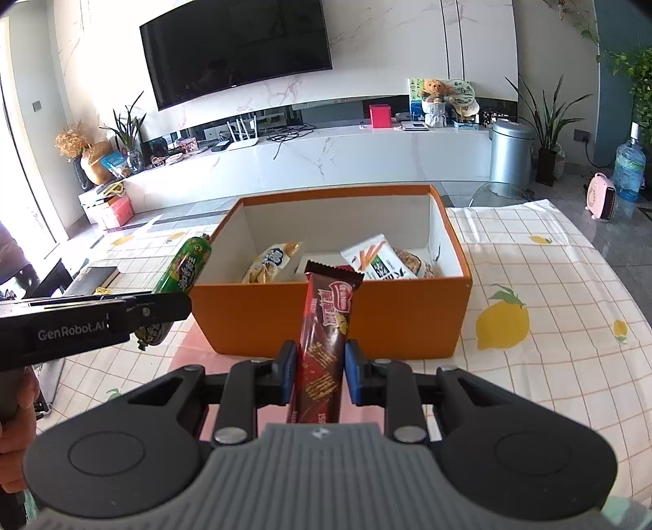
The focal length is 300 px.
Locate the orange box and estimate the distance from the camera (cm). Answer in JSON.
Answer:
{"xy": [401, 319], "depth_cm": 27.9}

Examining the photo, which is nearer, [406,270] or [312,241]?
[406,270]

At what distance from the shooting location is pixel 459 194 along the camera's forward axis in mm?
1477

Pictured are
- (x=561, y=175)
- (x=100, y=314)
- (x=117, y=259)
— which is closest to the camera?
(x=100, y=314)

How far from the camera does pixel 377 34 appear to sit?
52.57 inches

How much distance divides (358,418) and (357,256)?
199 millimetres

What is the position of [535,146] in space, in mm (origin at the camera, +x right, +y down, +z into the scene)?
(1341, -804, 1453)

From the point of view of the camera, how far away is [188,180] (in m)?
1.797

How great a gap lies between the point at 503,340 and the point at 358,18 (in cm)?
182.5

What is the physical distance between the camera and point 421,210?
425 mm

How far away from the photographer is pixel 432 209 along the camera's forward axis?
40.4 cm

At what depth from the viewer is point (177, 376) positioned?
0.266 feet

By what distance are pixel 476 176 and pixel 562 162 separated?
69.0 cm

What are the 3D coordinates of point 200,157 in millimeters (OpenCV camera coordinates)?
(-761, -729, 1696)

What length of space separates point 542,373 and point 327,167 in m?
1.604

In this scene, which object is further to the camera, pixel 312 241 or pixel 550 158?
pixel 550 158

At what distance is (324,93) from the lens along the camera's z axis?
161.4 cm

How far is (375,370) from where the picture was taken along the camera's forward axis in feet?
0.325

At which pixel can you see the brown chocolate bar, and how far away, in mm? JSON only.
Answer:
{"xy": [324, 347], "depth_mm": 133}
